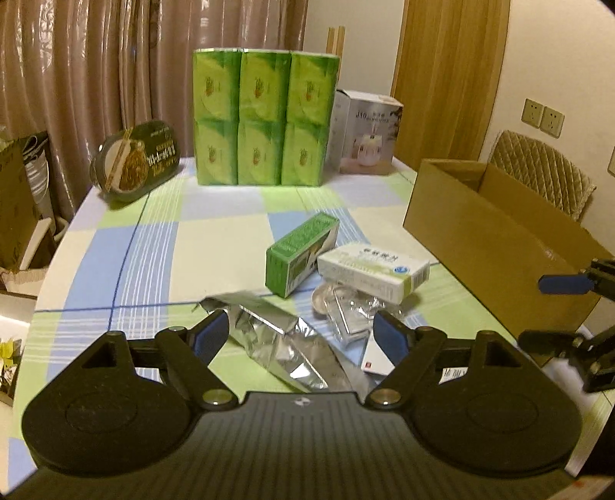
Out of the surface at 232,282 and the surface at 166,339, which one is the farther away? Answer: The surface at 232,282.
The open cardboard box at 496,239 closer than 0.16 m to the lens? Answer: No.
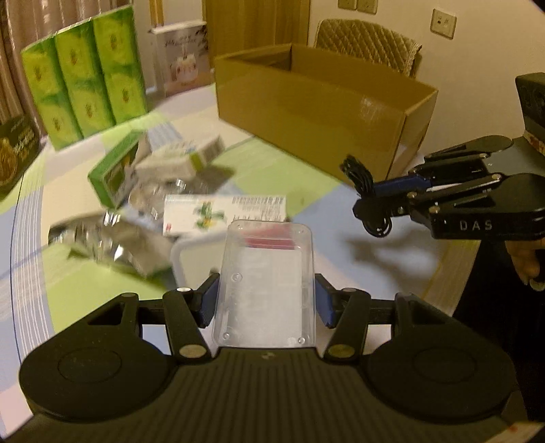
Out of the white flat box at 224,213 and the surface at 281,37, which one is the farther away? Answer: The surface at 281,37.
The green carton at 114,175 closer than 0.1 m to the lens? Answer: No.
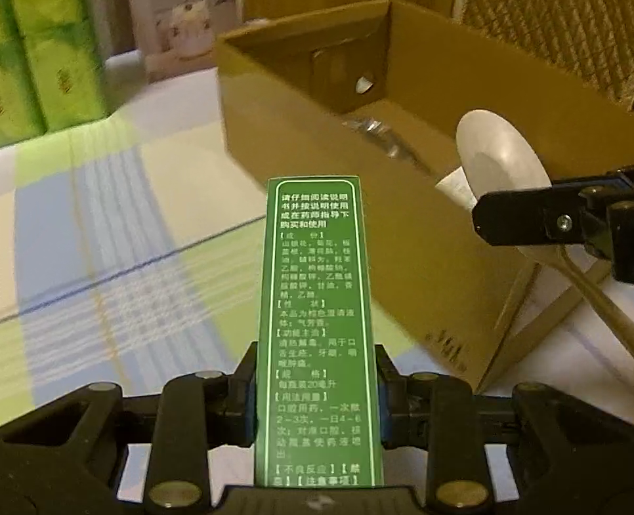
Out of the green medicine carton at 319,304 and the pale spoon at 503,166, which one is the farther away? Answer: The pale spoon.
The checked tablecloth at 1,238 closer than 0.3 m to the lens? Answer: No.
